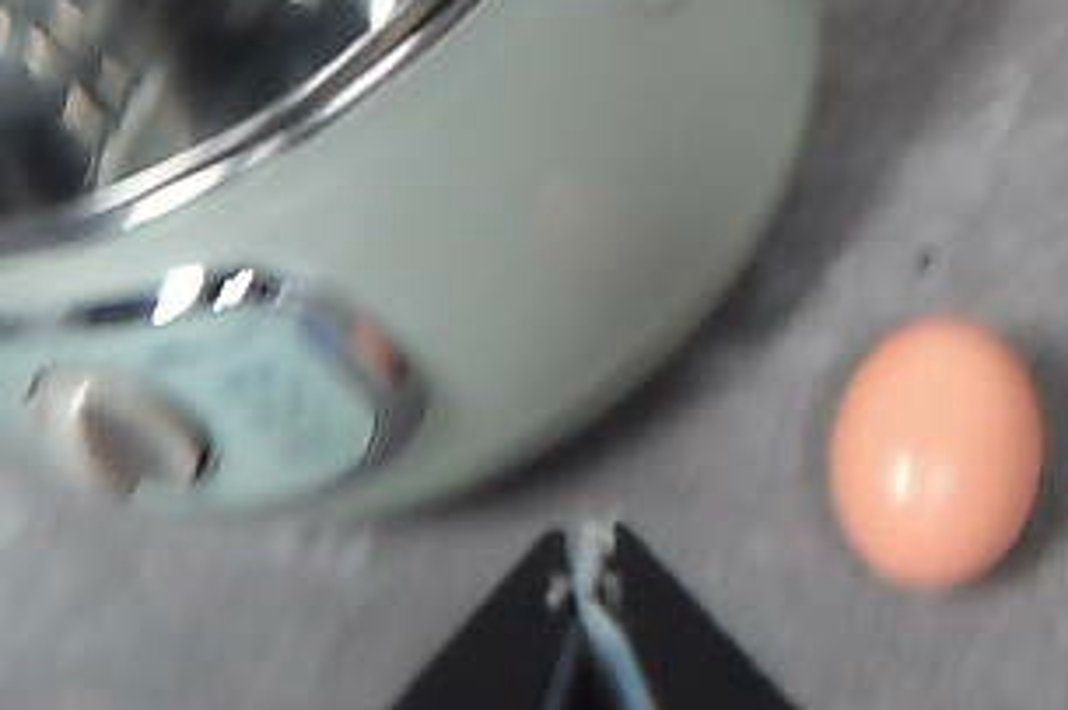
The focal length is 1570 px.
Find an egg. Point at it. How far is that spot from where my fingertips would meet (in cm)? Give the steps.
Where the fingertips would meet: pixel (586, 568), depth ≈ 13.4 cm
Egg: pixel (943, 449), depth ≈ 31.6 cm
Forward = object depth − fingertip depth = 31.6 − 13.4 = 18.2 cm
Right of the fingertips ≈ 7.1 cm
Down from the fingertips ≈ 1.1 cm
Total distance = √(forward² + right² + down²) = √(18.2² + 7.1² + 1.1²) = 19.6 cm
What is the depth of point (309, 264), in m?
0.316
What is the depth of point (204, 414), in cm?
33.6
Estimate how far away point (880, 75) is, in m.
0.435
